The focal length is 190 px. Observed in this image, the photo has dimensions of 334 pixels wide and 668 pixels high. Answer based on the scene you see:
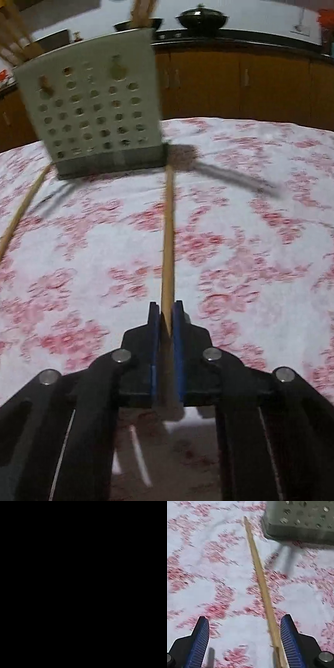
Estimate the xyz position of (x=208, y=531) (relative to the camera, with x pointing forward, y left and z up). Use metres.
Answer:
(0.256, 0.058, 0.073)

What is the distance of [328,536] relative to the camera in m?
0.273

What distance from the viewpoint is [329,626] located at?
0.187 metres

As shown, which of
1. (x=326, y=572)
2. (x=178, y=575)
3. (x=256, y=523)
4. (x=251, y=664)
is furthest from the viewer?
(x=256, y=523)

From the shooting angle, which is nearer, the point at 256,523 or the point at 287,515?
the point at 287,515

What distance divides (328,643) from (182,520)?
24.7cm

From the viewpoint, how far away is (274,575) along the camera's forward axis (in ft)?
0.724

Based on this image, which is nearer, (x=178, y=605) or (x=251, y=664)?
(x=251, y=664)

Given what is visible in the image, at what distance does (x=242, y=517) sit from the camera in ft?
0.954

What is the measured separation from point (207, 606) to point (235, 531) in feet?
0.420

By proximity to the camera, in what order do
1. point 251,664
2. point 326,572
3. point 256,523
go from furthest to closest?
point 256,523 → point 326,572 → point 251,664

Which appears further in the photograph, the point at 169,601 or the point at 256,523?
the point at 256,523

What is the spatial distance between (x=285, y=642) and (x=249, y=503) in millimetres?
278

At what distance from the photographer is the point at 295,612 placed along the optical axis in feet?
0.629

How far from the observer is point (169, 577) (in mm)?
193

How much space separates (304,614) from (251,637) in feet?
0.200

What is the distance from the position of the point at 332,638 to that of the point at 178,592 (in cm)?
15.9

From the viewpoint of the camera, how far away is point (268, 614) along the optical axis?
0.601 ft

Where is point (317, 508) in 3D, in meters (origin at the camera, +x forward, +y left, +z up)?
(0.233, -0.089, 0.099)

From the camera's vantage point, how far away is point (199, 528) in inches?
10.07

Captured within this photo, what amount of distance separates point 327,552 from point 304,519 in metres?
0.062

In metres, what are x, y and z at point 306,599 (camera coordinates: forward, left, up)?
(0.205, -0.060, -0.017)

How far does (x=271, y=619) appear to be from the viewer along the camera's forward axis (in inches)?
7.07
